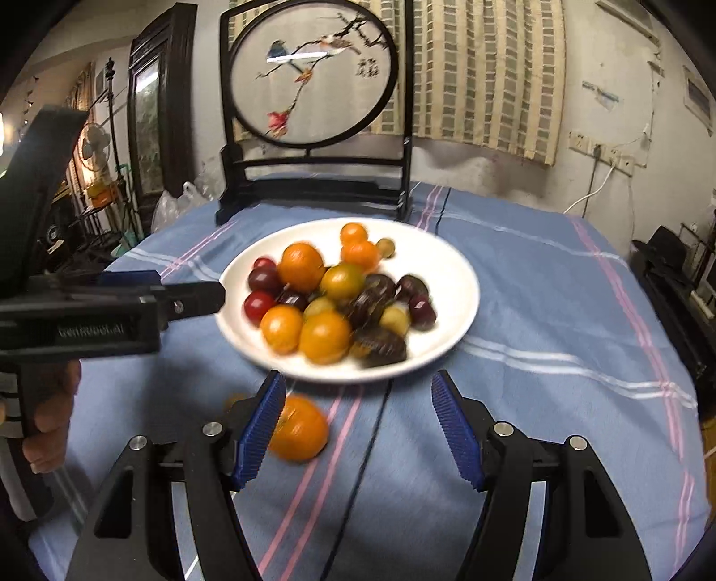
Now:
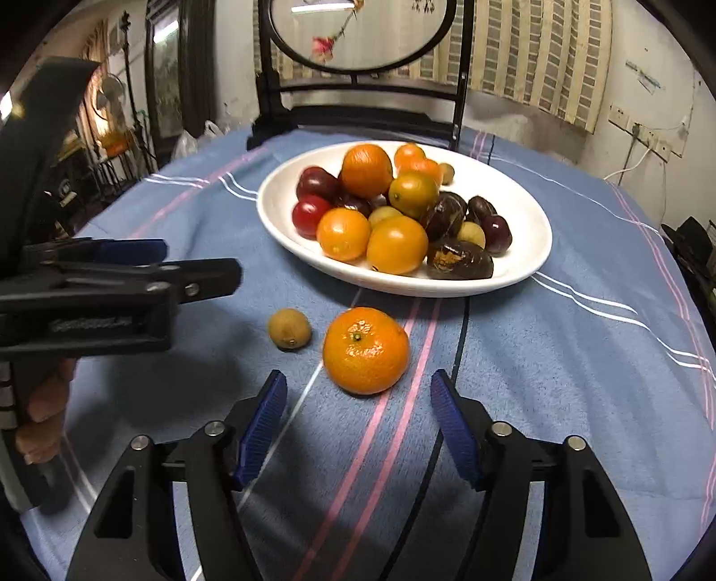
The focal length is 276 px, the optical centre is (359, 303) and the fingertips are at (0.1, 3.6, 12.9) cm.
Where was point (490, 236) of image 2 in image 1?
[415, 314]
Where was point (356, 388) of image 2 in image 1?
[288, 457]
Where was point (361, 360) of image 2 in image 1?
[289, 438]
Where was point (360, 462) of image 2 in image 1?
[294, 511]
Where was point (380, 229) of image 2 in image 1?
[308, 326]
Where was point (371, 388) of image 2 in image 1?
[299, 458]
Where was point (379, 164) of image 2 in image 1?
[308, 264]
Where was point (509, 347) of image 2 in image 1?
[426, 418]
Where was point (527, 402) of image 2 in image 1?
[438, 467]
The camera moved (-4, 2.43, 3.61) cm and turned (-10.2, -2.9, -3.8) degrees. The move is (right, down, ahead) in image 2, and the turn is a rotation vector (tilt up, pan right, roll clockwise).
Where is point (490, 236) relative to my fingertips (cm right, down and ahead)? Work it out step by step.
In image 1: (415, 314)
Lens distortion: too large to triangulate
Depth by eye ≈ 18.5 cm
Right of the camera ≈ 9.8 cm
Down from the camera ≈ -5.1 cm
From the fingertips = (right, down, depth) - fingertips = (9.8, -5.1, 18.5) - (0.1, 3.6, 12.9) = (9.7, -8.7, 5.6) cm
Is that point where the fingertips would close? no
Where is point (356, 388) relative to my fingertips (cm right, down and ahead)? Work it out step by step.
In image 1: (288, 457)
Lens distortion: too large to triangulate
Depth by eye ≈ 12.1 cm
Right of the camera = (x - centre x) × depth / focal length = (356 - 359) × 12.1 / 276 = -0.1 cm
Down from the camera = (y - centre y) × depth / focal length = (388 - 303) × 12.1 / 276 = 3.7 cm
From the fingertips = (right, down, depth) - fingertips = (-0.1, 3.7, 12.1) - (0.1, 3.6, 12.9) = (-0.2, 0.1, -0.8) cm
Is that point where the fingertips would close? yes
